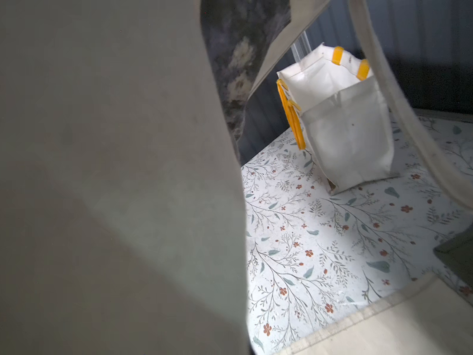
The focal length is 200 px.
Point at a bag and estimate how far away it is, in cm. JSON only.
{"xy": [327, 83], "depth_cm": 61.7}
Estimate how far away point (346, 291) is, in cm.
36.0
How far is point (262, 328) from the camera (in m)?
0.399
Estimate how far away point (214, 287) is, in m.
0.071
